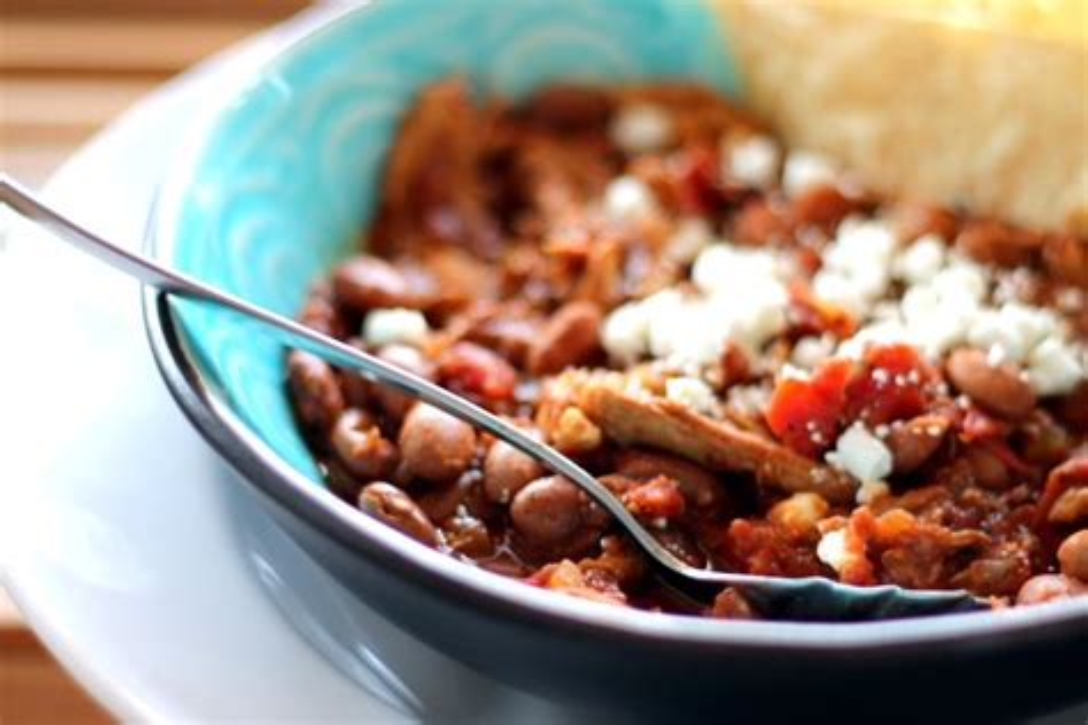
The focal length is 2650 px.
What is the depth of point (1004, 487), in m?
0.37
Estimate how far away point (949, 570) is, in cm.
35.5
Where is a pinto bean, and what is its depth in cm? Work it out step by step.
Pixel: (675, 471)
Endpoints: (618, 455), (721, 494)
Span in the image = sqrt((721 - 618)^2 + (494 - 455)^2) = 110 px
Real span: about 1.5 cm
Depth = focal length * real span / span in the image = 2650 * 1.5 / 110 = 36.1 cm
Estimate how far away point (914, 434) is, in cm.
36.6
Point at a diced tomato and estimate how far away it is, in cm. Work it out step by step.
Pixel: (811, 407)
Endpoints: (786, 443), (845, 361)
Span in the image = sqrt((845 - 786)^2 + (443 - 361)^2) = 101 px
Real span: about 1.4 cm
Depth = focal length * real span / span in the image = 2650 * 1.4 / 101 = 36.7 cm
